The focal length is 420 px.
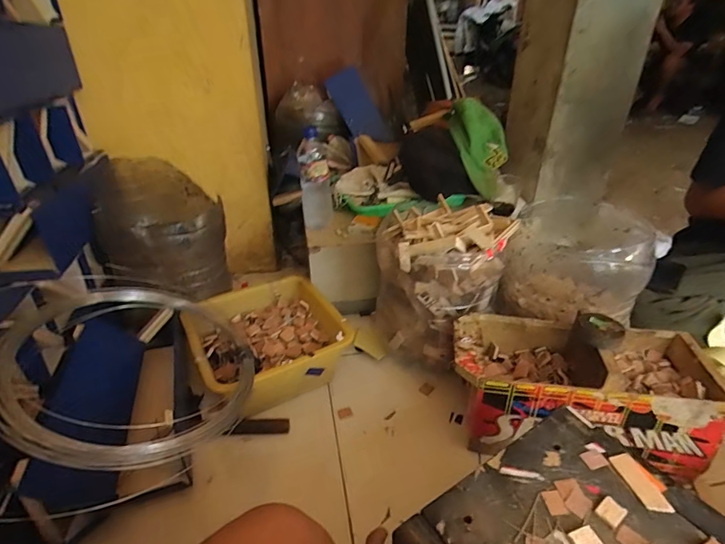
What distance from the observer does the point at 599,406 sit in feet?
1.96

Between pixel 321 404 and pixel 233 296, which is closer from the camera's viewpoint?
pixel 321 404

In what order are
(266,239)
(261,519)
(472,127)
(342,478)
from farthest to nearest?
(266,239)
(472,127)
(342,478)
(261,519)

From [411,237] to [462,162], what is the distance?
0.37m

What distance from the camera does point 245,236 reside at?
1095 millimetres

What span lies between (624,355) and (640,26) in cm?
82.0

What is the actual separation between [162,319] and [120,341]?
0.13 metres

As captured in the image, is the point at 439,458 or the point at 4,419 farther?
the point at 439,458

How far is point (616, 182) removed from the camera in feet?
7.02

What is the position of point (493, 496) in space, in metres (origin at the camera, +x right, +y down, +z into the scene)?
(0.133, 0.228, 0.424)

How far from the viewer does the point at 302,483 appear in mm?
658

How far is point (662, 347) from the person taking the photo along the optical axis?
2.316 ft

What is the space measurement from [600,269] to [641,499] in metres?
0.38

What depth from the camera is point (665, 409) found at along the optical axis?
58.3 centimetres

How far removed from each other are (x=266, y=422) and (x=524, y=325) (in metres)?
0.48

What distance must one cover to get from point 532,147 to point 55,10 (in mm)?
1157

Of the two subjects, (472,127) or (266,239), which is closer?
(472,127)

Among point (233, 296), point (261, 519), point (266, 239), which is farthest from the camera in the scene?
point (266, 239)

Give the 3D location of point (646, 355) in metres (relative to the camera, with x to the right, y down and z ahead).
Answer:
(0.487, 0.144, 0.716)

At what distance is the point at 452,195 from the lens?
1.04m

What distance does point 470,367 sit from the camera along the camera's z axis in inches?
24.61

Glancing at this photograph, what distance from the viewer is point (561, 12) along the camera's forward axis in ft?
3.41

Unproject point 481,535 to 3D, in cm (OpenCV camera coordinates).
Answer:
(11.2, 24.7, 39.2)
